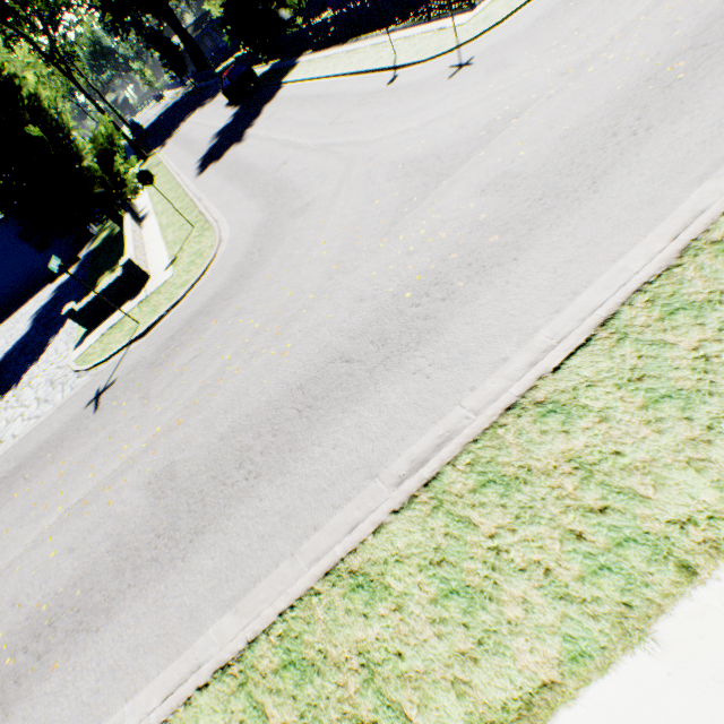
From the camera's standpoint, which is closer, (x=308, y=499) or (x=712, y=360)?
(x=712, y=360)

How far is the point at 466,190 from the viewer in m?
6.93

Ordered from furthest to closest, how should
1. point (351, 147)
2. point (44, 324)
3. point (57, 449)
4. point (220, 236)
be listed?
point (44, 324), point (220, 236), point (351, 147), point (57, 449)

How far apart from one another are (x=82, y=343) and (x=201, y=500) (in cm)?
1004

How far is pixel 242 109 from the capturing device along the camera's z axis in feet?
80.7

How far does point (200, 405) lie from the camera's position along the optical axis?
7.02m

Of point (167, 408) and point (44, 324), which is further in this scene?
point (44, 324)

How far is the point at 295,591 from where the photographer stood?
3.98 meters

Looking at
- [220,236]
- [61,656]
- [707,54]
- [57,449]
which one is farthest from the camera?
[220,236]

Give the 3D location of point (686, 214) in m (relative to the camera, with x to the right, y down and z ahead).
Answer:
(4.02, -1.83, 4.49)

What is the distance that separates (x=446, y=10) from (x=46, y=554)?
69.3 ft

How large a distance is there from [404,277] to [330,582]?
467 centimetres

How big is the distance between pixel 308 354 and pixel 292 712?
453 centimetres

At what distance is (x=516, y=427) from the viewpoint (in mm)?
3871

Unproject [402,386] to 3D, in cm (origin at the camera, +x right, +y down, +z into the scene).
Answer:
(56, 34, 503)

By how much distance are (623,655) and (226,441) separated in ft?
18.0

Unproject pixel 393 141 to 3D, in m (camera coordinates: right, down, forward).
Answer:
(0.84, -5.95, 9.79)

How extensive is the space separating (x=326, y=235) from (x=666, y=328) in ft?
22.2

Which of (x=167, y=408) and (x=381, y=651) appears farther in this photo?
(x=167, y=408)

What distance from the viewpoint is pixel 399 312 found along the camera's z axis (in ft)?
19.3

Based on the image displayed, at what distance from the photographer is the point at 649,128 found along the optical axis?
5.60 meters

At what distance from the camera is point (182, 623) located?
4.54 meters

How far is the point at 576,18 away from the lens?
8.84 metres
